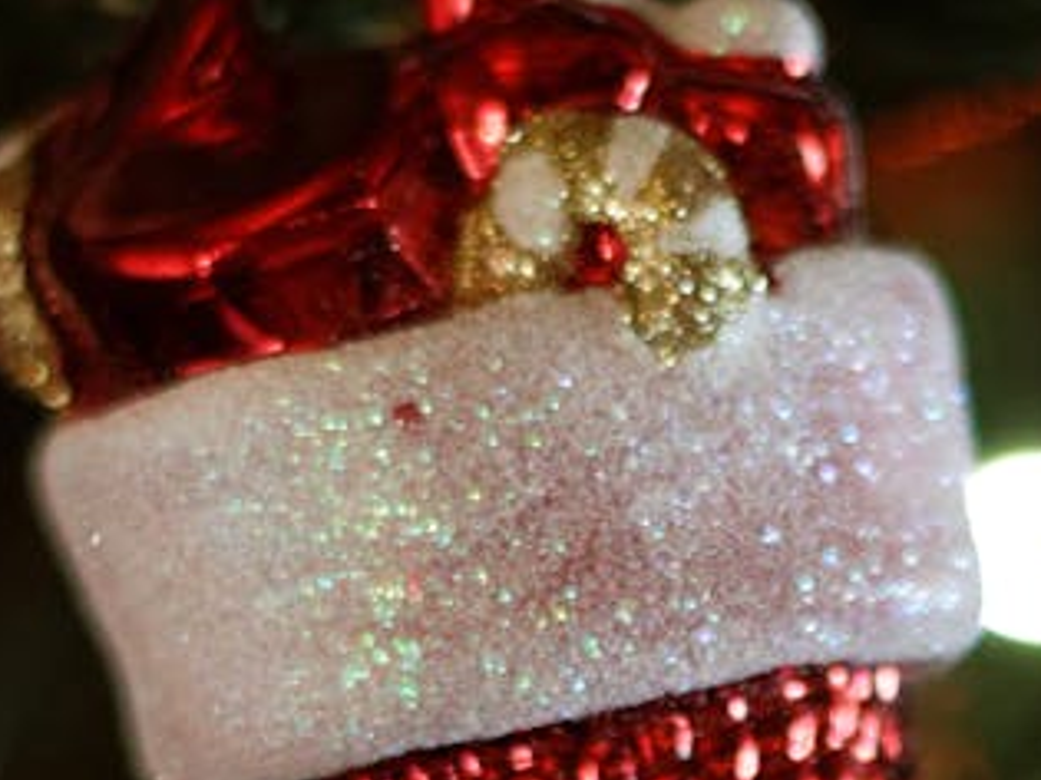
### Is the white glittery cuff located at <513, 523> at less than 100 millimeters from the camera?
no

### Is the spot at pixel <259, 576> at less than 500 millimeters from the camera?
yes

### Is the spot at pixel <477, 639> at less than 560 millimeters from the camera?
yes

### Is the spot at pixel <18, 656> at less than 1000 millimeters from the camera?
yes

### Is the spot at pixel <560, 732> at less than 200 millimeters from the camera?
no

